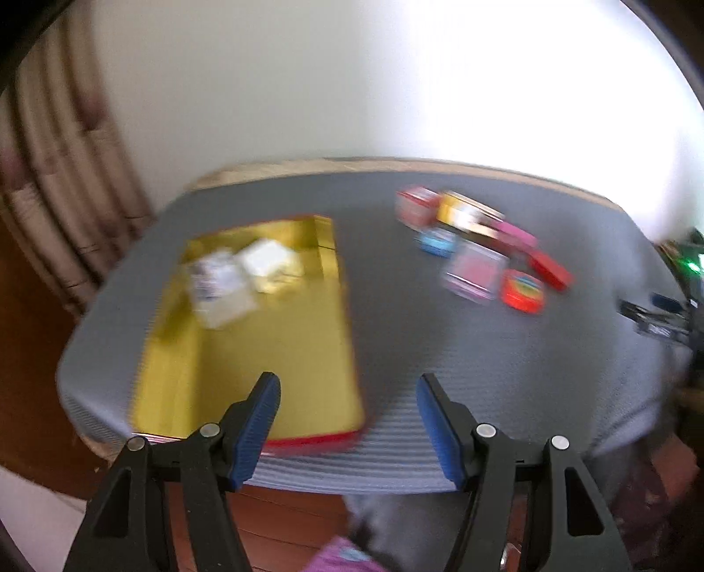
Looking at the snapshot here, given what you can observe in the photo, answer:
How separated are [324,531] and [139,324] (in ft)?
2.16

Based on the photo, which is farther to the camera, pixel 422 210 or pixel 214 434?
pixel 422 210

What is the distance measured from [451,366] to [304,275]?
0.19m

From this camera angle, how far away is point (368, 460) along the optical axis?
18.6 centimetres

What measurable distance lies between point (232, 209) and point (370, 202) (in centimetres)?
25.1

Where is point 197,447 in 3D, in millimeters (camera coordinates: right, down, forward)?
(-45, 43, 63)

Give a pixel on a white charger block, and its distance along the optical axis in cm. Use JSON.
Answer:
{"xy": [269, 260], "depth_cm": 28.3}

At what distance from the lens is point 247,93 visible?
43.8cm

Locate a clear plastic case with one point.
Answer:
(220, 288)

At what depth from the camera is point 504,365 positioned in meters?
0.22

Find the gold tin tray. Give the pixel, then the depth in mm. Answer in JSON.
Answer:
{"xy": [273, 352], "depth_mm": 248}

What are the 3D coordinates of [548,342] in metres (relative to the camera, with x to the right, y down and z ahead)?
(0.214, 0.044, 0.232)

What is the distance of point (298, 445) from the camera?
17.3 centimetres

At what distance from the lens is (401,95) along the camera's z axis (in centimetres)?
44.8

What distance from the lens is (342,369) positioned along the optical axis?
236mm

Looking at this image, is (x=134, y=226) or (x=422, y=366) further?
(x=134, y=226)

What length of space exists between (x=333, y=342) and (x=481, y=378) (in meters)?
0.14

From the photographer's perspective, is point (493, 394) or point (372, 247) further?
point (372, 247)

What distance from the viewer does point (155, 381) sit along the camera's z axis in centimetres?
17.5

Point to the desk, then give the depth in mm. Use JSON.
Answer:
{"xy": [440, 343], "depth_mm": 247}

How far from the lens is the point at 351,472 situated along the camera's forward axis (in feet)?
0.59
